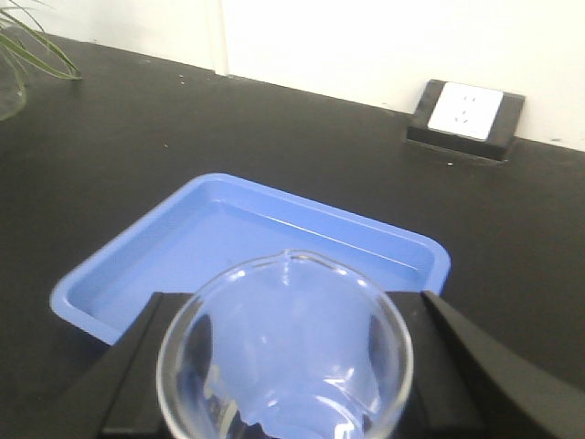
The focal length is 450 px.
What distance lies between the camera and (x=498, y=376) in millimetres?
77

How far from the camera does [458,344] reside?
91 millimetres

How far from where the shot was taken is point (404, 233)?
0.488 m

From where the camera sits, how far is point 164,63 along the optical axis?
3.299ft

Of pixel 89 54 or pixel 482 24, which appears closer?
pixel 482 24

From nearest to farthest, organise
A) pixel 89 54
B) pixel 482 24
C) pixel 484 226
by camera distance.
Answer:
pixel 484 226, pixel 482 24, pixel 89 54

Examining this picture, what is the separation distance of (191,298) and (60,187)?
594 mm

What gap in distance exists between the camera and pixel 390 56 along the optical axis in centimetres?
76.4

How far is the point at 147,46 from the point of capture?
1044 mm

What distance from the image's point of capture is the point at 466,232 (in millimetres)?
540

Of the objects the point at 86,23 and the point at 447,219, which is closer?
the point at 447,219

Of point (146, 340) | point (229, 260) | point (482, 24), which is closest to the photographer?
point (146, 340)

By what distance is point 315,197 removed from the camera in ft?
1.962

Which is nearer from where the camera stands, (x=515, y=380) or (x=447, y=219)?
(x=515, y=380)

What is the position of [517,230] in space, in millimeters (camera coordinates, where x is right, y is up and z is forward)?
(270, -33, 543)

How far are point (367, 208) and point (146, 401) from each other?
516mm

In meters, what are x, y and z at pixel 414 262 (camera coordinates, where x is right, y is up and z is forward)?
(0.131, -0.064, 0.484)

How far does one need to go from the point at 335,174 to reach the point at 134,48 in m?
0.691

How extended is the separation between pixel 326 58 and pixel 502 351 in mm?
798

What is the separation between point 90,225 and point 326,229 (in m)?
0.288

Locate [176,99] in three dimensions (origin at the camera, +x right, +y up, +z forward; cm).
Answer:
(-21.7, 19.7, 85.4)

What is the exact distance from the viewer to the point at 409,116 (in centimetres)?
78.7

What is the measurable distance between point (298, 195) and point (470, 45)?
1.185 feet
